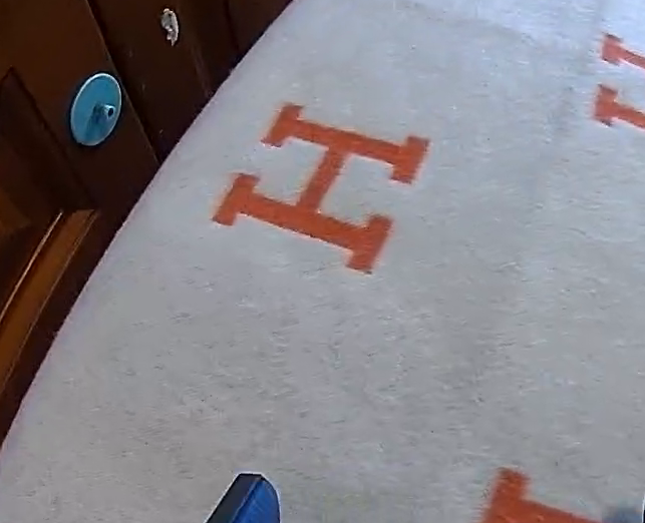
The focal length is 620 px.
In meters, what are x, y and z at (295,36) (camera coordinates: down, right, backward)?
(-0.075, -0.011, -0.197)

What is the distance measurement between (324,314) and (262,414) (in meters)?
0.028

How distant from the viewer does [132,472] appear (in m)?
0.131

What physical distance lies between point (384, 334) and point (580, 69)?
10.9 cm

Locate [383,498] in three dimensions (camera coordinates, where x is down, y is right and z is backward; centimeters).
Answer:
(4.9, 1.2, -12.2)

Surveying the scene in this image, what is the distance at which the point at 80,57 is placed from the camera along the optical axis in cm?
27.0

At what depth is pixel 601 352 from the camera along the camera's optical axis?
5.16 inches

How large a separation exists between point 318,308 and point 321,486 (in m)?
0.042

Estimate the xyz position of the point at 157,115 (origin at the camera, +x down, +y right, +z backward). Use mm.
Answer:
(-84, -97, -343)

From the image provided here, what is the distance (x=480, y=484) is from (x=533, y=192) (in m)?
0.078

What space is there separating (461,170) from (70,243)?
231mm

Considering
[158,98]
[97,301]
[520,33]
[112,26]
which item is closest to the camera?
[97,301]

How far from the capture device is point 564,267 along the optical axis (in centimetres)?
14.3

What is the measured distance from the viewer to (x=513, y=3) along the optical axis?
19.8 centimetres

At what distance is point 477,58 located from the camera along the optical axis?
184 mm

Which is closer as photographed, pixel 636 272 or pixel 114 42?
pixel 636 272

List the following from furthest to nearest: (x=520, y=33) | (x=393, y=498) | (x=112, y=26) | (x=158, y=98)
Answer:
(x=158, y=98) > (x=112, y=26) > (x=520, y=33) > (x=393, y=498)

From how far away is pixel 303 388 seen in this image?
0.136 metres

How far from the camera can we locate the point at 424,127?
0.170m

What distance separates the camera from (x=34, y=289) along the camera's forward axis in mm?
296

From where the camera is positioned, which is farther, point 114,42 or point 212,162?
point 114,42

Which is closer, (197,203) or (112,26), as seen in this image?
(197,203)

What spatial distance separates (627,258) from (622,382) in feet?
0.112
